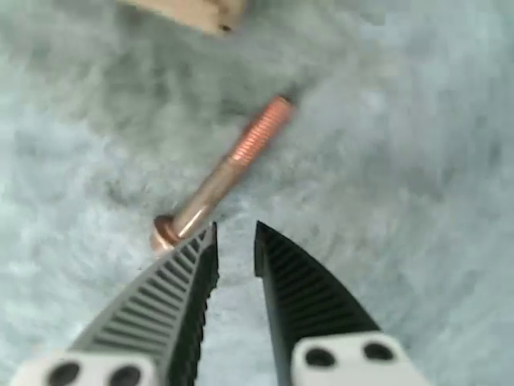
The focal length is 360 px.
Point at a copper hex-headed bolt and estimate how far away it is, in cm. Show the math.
Pixel: (175, 228)
Endpoints: (153, 247), (292, 105)
Size in the image = sqrt((292 - 153)**2 + (247 - 105)**2) = 199 px
True size ~ 8.2 cm
Distance from the camera = focal length * true size / size in the image = 360 * 8.2 / 199 = 14.8 cm
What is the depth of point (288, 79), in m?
0.132
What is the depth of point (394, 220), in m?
0.148
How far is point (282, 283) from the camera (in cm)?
10.0
